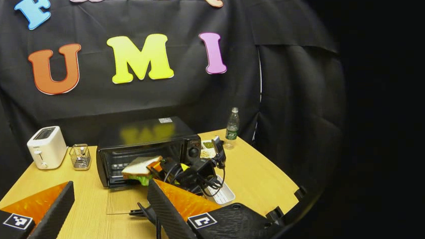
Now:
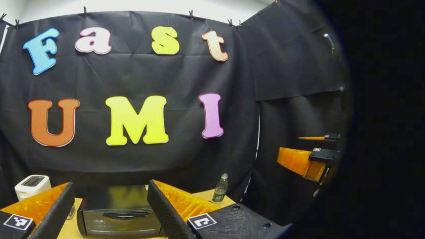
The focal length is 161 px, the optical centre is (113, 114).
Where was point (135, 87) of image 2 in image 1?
[135, 27]
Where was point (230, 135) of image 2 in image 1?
[233, 74]
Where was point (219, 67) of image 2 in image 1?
[215, 12]
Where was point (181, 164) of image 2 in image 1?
[189, 99]
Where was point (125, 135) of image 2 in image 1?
[130, 72]
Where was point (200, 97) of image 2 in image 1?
[200, 35]
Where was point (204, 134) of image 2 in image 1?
[208, 69]
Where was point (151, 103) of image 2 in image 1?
[152, 41]
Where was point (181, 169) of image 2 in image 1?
[190, 104]
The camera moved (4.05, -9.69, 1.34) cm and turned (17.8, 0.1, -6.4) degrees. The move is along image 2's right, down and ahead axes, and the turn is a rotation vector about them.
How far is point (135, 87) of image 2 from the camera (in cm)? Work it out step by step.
In image 1: (135, 27)
Lens distortion: too large to triangulate
Depth ≈ 90.0 cm
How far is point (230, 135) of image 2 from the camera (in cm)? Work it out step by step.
In image 1: (233, 74)
Lens distortion: too large to triangulate
Depth ≈ 82.8 cm
